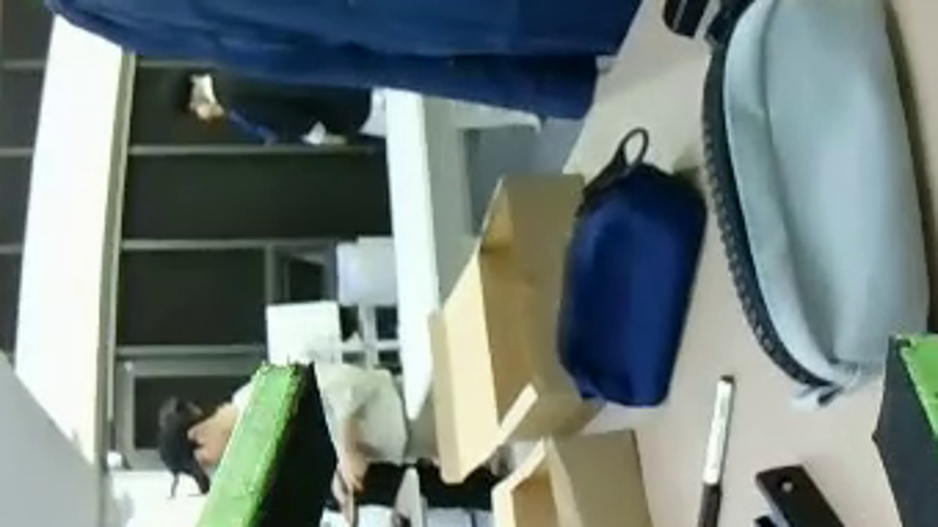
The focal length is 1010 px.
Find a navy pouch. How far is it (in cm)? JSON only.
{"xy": [627, 280], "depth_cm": 78.1}
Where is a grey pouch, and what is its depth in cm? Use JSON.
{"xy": [820, 180], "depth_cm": 50.4}
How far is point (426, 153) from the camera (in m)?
2.473
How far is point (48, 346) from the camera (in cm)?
580.6
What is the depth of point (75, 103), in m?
6.373
